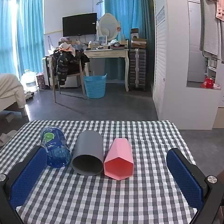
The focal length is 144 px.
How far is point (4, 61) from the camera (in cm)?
271.3
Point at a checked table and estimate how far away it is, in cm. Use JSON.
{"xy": [95, 201], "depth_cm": 24.1}
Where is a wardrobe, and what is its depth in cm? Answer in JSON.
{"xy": [172, 65], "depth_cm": 106.7}
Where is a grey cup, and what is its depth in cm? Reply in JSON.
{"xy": [88, 153], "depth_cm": 28.1}
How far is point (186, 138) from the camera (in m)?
1.157
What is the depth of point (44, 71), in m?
2.658
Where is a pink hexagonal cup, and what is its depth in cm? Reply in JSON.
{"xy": [119, 159], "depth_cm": 27.2}
